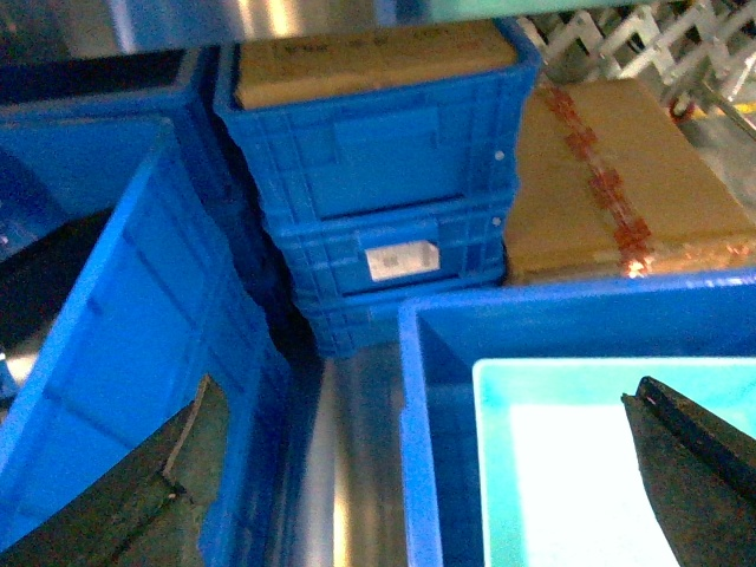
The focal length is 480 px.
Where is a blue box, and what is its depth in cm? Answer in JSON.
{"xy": [427, 142], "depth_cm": 51.5}
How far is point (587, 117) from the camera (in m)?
0.893
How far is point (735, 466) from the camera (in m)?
0.075
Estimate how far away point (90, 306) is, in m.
0.330
